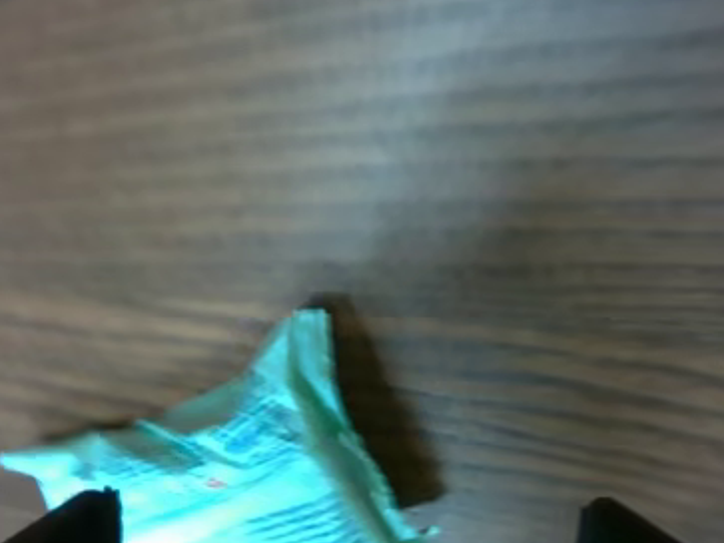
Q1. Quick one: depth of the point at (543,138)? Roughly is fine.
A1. It's about 167 mm away.

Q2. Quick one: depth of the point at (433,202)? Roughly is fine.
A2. It's about 176 mm away.

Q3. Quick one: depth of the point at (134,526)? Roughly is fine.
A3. It's about 184 mm away.

